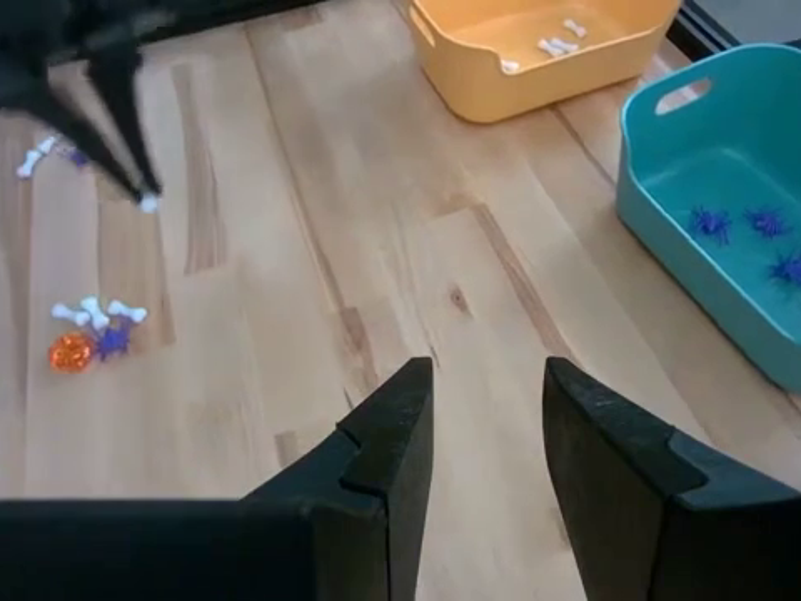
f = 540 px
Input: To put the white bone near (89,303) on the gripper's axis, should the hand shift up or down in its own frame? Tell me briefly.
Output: Go down.
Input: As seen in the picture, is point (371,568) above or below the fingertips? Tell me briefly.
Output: Point (371,568) appears below the fingertips in the picture.
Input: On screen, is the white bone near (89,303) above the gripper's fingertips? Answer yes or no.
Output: Yes.
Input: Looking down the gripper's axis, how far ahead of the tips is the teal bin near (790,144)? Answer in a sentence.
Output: The remaining forward travel before the fingers are even with the teal bin near (790,144) is 281 mm.
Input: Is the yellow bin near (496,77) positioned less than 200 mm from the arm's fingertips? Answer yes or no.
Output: No
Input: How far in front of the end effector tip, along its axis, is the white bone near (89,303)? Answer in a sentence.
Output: In the gripper's forward direction, the gap from the tips to the white bone near (89,303) measures 225 mm.
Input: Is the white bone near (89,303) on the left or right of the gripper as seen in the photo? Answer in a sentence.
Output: In the photo, the white bone near (89,303) is found to the left of the gripper.
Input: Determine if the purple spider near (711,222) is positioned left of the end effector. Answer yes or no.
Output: No
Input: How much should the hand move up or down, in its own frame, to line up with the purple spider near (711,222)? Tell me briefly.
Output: Move 25 mm down.
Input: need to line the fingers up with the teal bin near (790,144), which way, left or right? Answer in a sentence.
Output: Relative to the gripper, the teal bin near (790,144) is on the right.
